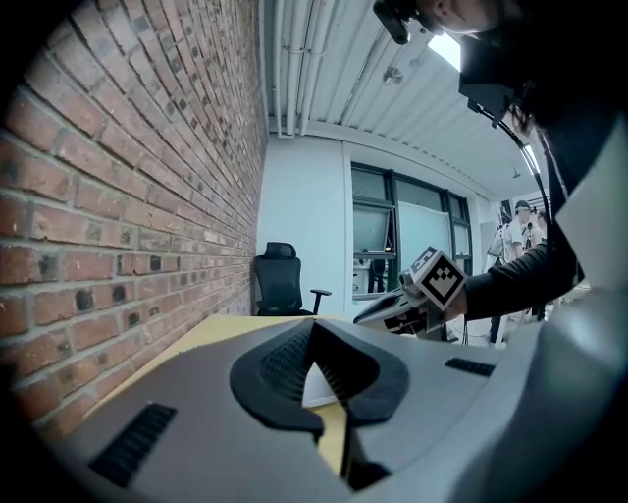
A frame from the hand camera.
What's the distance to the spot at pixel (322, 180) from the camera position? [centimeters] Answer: 178.8
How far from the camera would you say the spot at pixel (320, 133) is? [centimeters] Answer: 173.8
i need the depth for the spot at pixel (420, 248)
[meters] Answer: 2.393
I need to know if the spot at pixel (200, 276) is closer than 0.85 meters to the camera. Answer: Yes
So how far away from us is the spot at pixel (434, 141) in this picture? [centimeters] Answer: 175.1
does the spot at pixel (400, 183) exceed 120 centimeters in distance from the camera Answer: Yes
